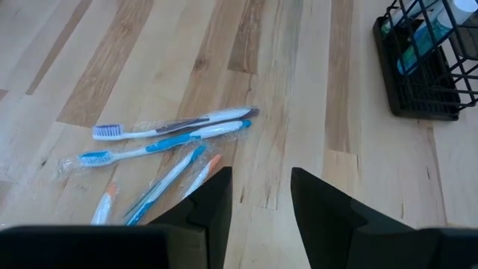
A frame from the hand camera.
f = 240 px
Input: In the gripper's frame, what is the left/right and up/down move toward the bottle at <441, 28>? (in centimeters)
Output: 20.6 centimeters right and 7.2 centimeters up should do it.
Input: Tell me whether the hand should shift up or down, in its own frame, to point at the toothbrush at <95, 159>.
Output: In the tool frame, the vertical direction toward the toothbrush at <95, 159> is down.
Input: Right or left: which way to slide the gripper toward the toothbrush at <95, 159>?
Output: The toothbrush at <95, 159>? left.
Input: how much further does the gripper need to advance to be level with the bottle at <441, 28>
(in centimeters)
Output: 18.5 centimeters along the approach axis.
